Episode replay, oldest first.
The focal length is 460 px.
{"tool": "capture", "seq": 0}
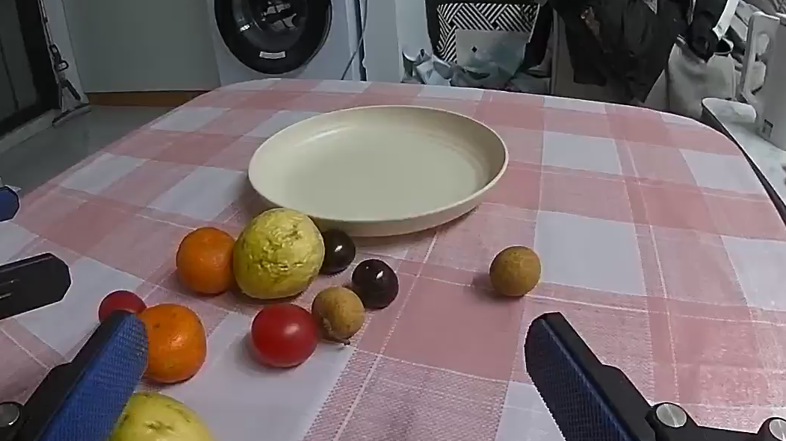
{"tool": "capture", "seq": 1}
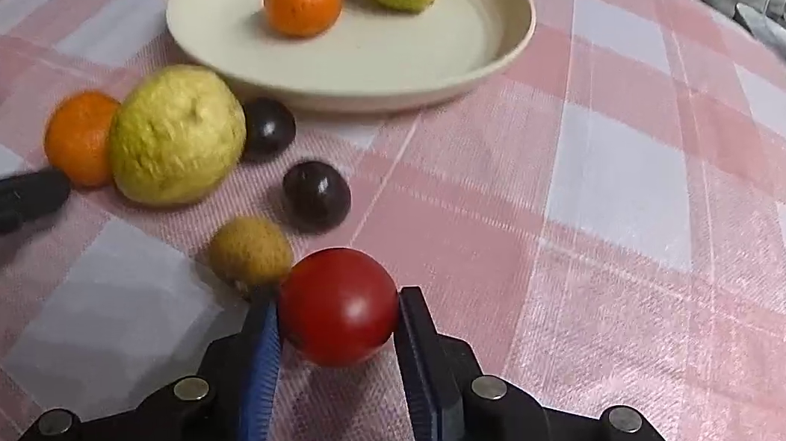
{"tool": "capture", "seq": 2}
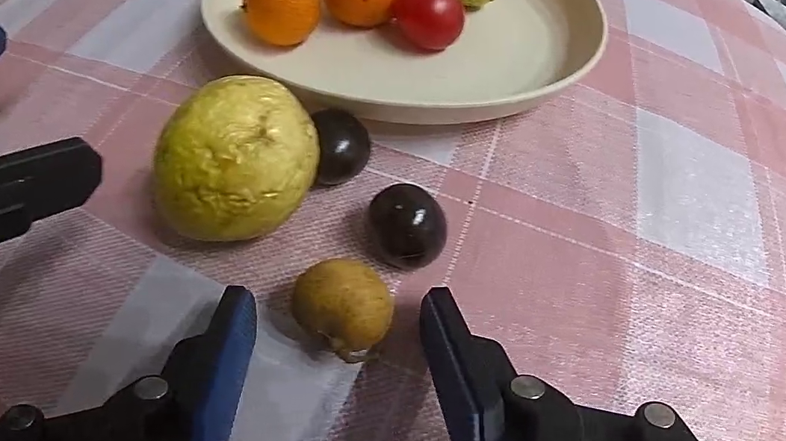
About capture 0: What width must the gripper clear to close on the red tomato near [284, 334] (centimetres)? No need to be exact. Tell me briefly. Approximately 3 centimetres.
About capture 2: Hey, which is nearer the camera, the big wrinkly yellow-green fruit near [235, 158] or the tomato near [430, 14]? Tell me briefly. It looks like the big wrinkly yellow-green fruit is nearer.
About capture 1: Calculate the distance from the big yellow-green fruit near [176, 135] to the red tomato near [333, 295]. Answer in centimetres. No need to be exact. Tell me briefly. Close to 7 centimetres.
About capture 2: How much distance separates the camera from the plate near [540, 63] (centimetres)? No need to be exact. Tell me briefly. The plate near [540, 63] sits about 19 centimetres away.
